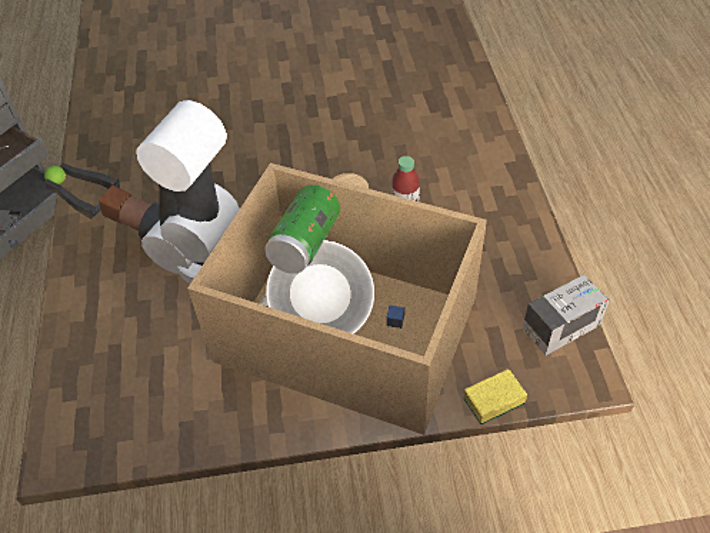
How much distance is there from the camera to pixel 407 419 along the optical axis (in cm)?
127.1

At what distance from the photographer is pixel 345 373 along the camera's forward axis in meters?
1.235

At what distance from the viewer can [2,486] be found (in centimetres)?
200.4

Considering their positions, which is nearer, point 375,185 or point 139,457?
point 139,457

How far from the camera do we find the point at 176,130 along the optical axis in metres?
1.241

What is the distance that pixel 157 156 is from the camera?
124.5 centimetres

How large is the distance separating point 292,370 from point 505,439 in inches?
36.75

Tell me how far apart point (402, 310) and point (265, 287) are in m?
0.273

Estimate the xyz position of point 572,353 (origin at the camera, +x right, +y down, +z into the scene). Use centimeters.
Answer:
(38.5, 15.4, 137.8)

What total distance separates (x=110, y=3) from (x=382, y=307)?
49.96 inches

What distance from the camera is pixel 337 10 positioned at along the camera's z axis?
2061 millimetres

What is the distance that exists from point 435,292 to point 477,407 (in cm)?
26.7

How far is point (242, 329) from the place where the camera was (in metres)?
1.255

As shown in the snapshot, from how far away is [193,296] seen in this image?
1.234 m

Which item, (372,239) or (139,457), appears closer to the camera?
(139,457)

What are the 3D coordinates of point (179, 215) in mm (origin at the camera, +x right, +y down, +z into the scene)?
(-315, -92, 1387)
